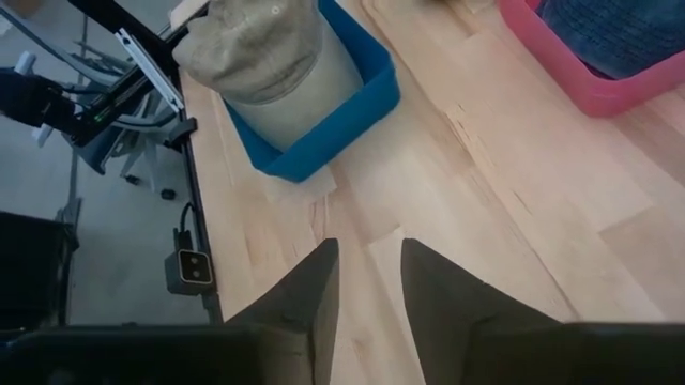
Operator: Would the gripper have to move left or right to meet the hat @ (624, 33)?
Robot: right
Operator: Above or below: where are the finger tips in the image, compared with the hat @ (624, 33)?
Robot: Below
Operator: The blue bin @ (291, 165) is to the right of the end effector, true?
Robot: No
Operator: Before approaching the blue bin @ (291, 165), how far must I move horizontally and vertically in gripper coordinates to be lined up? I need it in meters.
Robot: left: 0.066, down: 0.050
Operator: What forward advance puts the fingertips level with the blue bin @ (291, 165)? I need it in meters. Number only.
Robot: 0.283
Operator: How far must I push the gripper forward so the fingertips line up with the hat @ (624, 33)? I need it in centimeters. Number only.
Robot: 20.2
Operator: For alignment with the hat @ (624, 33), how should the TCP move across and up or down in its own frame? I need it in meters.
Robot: right: 0.212, up: 0.080
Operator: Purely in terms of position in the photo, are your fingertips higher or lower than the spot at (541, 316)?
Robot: Higher
